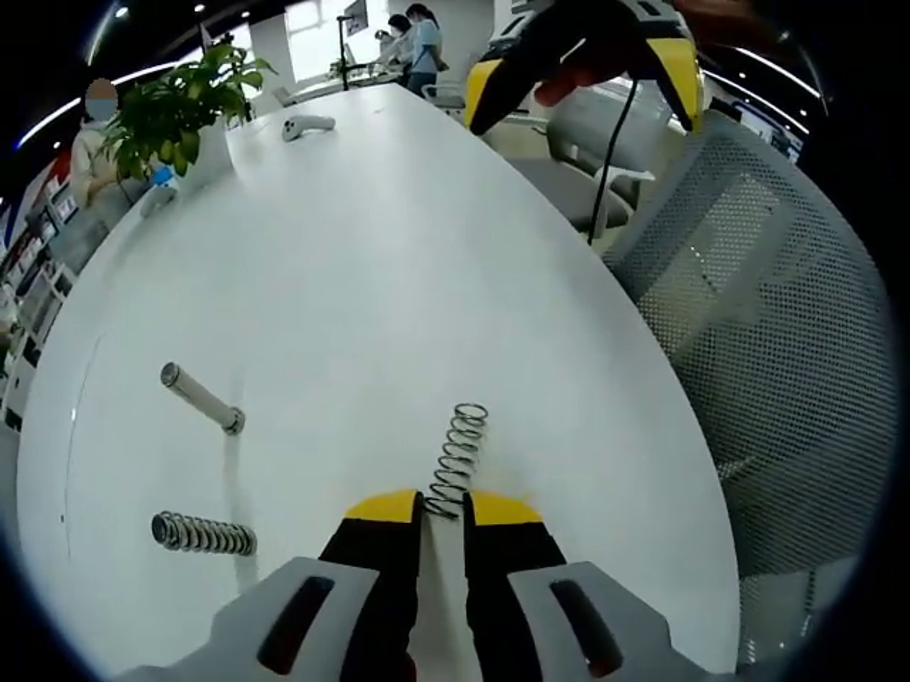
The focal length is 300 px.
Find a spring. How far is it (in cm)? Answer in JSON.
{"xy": [458, 455], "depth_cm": 13.3}
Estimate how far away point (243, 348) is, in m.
0.168
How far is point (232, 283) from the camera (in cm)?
20.5
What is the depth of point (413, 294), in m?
0.187
